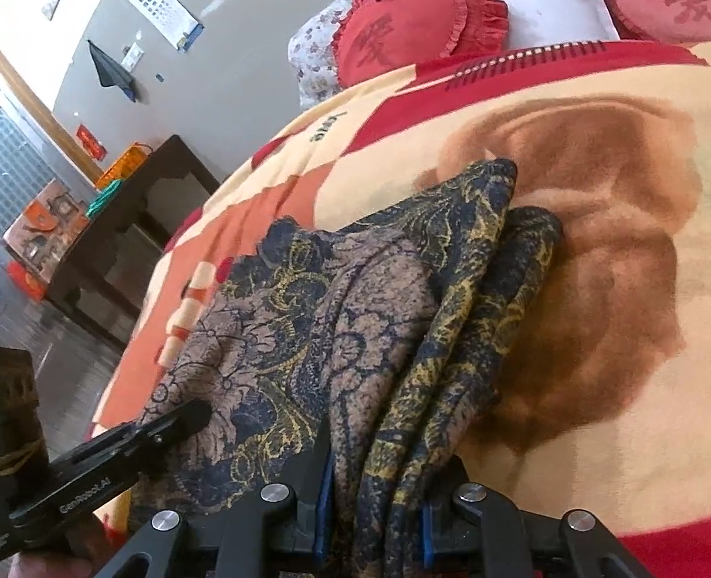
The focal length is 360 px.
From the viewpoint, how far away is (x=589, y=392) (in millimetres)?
98

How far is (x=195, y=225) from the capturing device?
0.487 m

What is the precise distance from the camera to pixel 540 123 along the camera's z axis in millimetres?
151

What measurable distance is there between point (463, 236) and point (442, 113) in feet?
0.521

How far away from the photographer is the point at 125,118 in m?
1.542

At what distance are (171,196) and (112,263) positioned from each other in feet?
1.999

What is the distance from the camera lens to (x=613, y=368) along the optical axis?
97 mm

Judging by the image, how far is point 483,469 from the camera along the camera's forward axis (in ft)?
0.348

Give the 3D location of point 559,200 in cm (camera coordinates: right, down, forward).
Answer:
(8.6, -4.0, 13.4)

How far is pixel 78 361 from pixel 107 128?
142.5cm

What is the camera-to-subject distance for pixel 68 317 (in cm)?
163.6

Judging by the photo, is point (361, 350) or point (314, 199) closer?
point (361, 350)

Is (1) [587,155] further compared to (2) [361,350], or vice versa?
(1) [587,155]

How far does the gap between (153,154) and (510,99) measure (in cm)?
179.6

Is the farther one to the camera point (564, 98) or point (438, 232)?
point (564, 98)

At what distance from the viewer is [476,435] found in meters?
0.114

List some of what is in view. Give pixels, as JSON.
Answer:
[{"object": "dark table", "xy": [140, 213]}]

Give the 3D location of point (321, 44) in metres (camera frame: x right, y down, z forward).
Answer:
(-0.095, -0.632, 0.770)
